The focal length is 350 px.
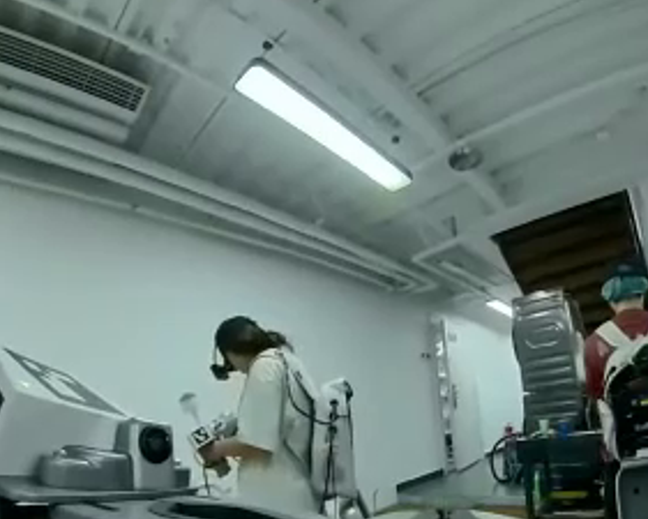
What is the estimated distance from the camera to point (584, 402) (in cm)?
186.8

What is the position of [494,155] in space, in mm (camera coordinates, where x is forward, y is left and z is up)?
(2385, -1195, 823)

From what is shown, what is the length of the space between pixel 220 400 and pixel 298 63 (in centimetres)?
210.8

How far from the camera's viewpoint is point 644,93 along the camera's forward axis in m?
1.570

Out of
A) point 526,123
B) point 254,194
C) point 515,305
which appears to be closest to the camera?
point 526,123

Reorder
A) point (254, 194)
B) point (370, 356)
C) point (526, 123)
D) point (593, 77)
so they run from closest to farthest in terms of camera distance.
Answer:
1. point (593, 77)
2. point (526, 123)
3. point (254, 194)
4. point (370, 356)

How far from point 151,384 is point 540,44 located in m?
2.972

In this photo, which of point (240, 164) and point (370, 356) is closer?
point (240, 164)

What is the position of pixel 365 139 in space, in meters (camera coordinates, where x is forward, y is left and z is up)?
(1.961, -0.203, 0.666)

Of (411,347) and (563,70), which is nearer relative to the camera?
(563,70)

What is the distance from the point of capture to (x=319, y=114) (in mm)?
1794

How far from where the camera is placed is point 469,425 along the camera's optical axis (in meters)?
3.977

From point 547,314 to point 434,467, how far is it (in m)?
2.290

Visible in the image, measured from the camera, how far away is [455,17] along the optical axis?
1.556m

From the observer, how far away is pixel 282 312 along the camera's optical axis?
9.764ft

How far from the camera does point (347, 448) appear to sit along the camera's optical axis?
4.064 ft

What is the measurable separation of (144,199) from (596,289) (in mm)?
3954

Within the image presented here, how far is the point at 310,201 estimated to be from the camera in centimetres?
305.3

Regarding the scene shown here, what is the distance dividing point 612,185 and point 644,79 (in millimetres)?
868

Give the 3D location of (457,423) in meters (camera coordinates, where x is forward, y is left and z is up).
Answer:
(3.859, -1.619, -2.075)

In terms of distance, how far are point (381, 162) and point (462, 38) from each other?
80.8cm

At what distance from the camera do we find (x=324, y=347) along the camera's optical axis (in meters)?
3.099

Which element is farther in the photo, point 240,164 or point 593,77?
point 240,164
